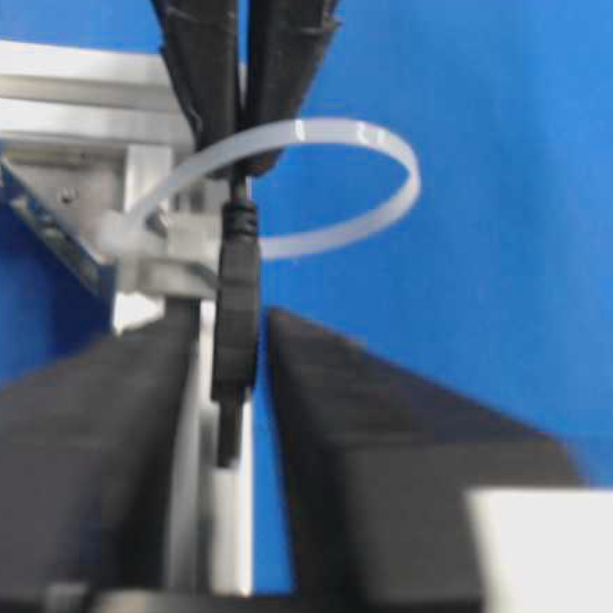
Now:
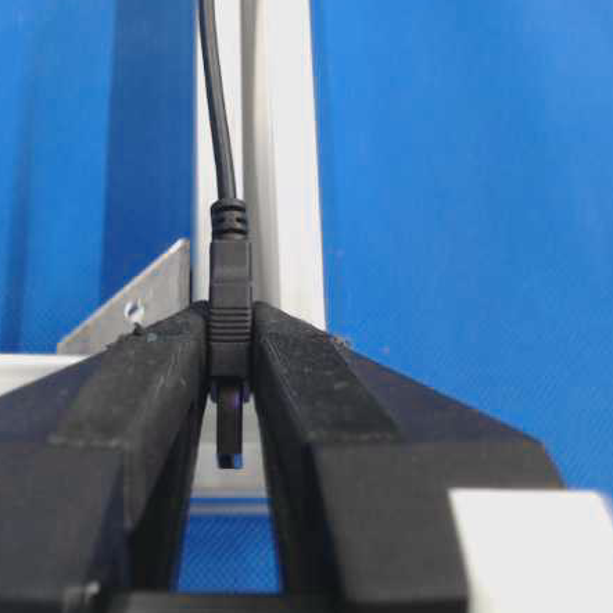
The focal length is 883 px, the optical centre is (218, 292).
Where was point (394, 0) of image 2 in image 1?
out of view
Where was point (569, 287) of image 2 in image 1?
out of view
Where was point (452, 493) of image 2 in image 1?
on the gripper
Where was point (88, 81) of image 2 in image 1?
out of view
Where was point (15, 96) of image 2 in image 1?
out of view
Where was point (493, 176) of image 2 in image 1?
out of view
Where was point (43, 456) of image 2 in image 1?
on the gripper
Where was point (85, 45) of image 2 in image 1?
out of view
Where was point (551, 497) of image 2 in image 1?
on the gripper
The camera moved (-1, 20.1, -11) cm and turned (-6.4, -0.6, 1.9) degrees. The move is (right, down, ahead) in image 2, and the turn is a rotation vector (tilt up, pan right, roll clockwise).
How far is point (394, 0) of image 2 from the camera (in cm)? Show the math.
Same point in image 1: out of view, so can't triangulate
Depth by eye ~ 27.7 cm
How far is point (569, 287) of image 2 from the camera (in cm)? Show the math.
Same point in image 1: out of view, so can't triangulate
Depth by eye ~ 24.1 cm
